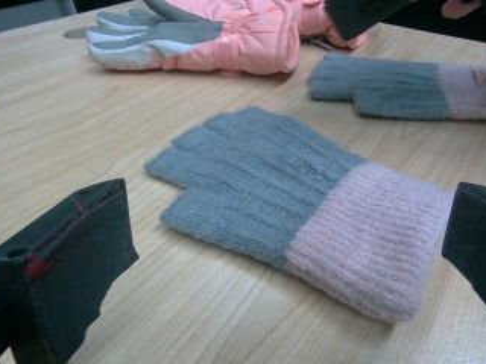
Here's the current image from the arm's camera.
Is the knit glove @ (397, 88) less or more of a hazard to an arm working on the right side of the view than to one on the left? more
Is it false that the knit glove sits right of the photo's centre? no
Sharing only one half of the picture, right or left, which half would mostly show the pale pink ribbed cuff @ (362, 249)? right
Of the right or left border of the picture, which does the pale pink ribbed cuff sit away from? left
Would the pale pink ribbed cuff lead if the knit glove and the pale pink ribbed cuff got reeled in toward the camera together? yes
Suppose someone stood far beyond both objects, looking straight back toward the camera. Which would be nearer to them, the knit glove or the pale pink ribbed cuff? the knit glove
